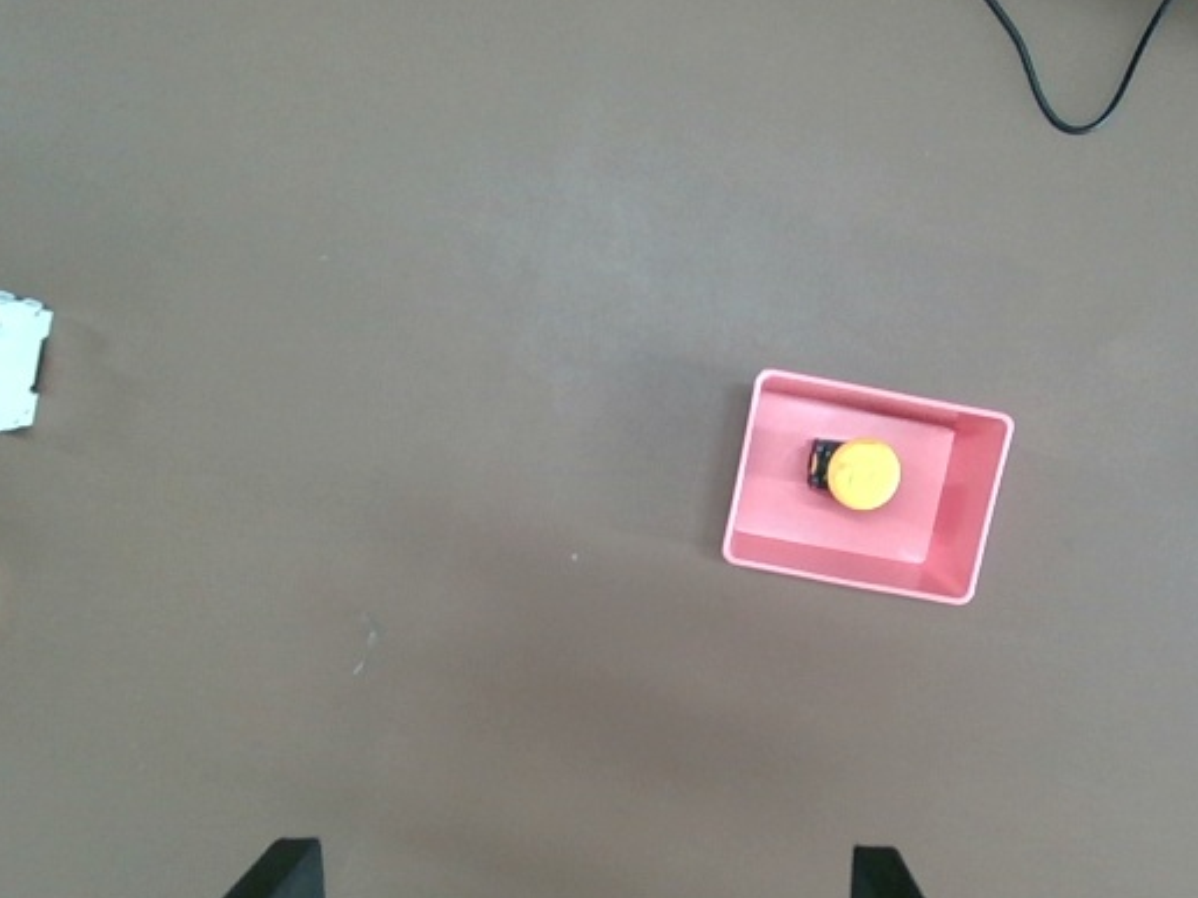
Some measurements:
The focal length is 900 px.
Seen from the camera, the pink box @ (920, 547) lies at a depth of 22.6 inches.
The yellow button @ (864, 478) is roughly 1.5 inches across.
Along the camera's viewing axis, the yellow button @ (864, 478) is 18.8 inches out.
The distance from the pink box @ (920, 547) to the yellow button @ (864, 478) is 4.7 inches.
